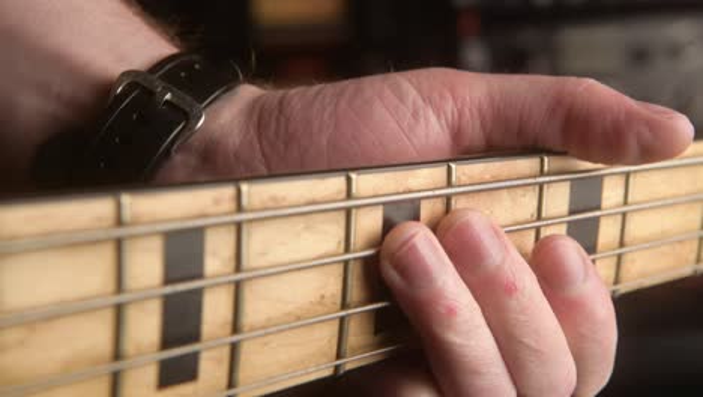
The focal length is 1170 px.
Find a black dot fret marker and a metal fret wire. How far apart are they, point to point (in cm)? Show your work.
Black dot fret marker: pixel (182, 306), depth: about 30.7 cm
Metal fret wire: pixel (238, 286), depth: about 31.6 cm
Offset in the image plane: about 1.4 cm
Depth offset = 31.6 - 30.7 = 0.9 cm
Total distance = sqrt(offset in the image plane^2 + depth offset^2) = sqrt(1.4^2 + 0.9^2) = 1.7 cm
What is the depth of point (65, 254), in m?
0.286
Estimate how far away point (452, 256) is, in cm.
35.8
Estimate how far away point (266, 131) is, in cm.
42.9
